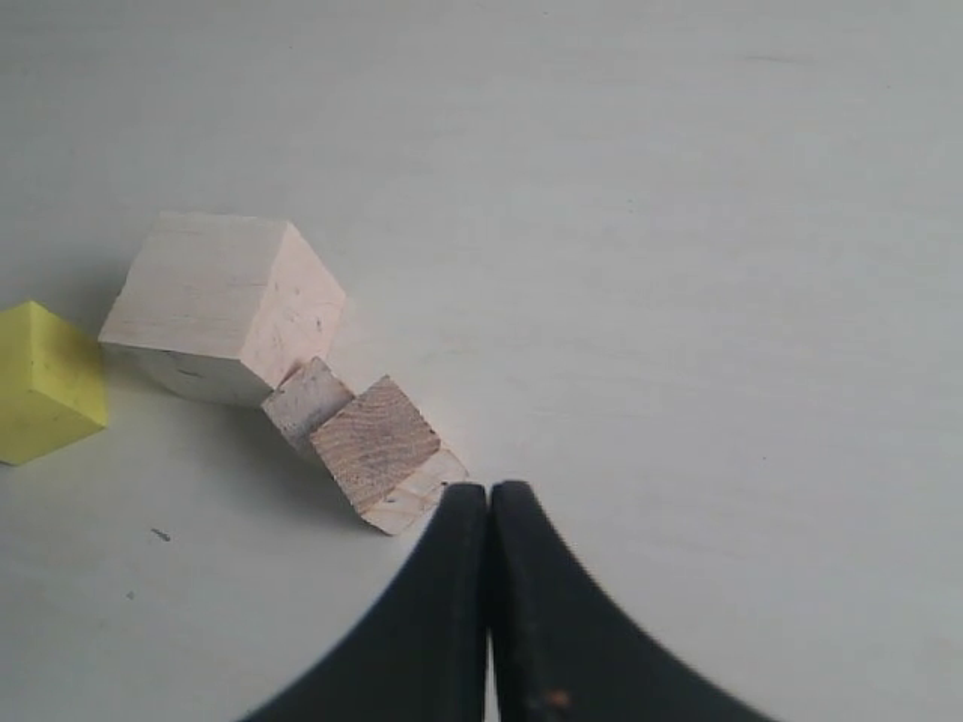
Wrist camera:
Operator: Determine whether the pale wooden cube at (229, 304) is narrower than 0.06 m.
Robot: Nope
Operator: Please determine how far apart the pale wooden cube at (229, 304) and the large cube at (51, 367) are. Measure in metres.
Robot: 0.127 m
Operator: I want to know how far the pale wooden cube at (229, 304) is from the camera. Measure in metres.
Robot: 0.360 m
